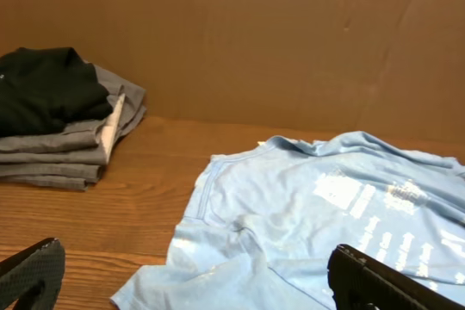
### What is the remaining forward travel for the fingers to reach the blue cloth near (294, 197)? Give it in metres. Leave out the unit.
0.269

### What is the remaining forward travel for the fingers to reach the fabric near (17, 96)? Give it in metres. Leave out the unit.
0.309

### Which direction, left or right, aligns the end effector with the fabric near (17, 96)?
left

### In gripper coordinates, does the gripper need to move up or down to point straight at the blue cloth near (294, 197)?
down

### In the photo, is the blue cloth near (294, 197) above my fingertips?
yes

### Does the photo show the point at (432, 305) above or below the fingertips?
below

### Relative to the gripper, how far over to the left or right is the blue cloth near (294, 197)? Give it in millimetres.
right by 140

